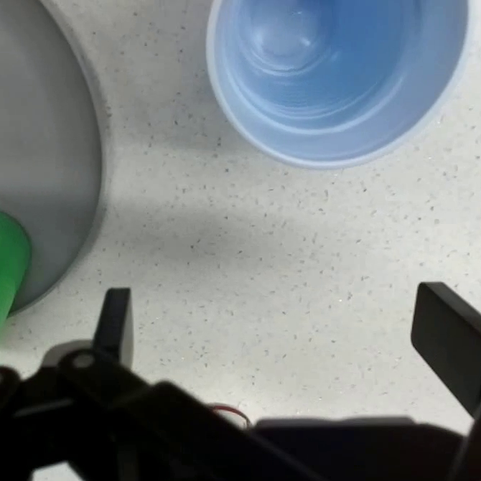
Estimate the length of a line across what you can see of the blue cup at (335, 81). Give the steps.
Real size ≈ 9.3 cm
Edges: (211, 81), (453, 81)
Size in the image = 453 − 211 = 242 px
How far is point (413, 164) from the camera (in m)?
0.32
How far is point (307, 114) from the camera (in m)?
0.24
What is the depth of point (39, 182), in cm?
33.3
